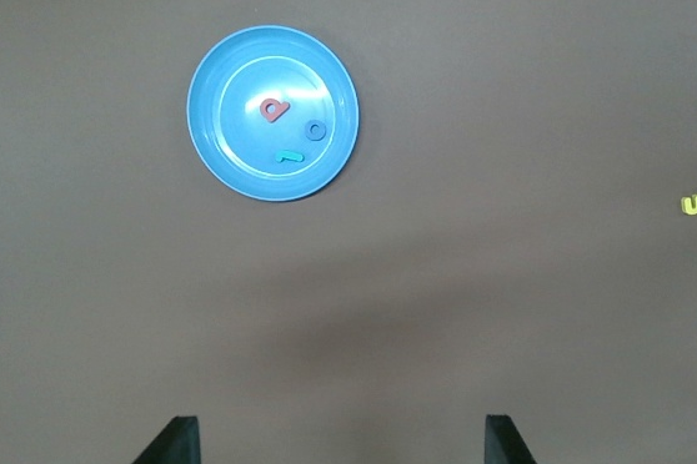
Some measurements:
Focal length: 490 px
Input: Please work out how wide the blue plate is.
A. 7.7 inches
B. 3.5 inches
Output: A.
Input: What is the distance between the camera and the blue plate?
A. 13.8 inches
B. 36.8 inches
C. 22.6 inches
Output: C.
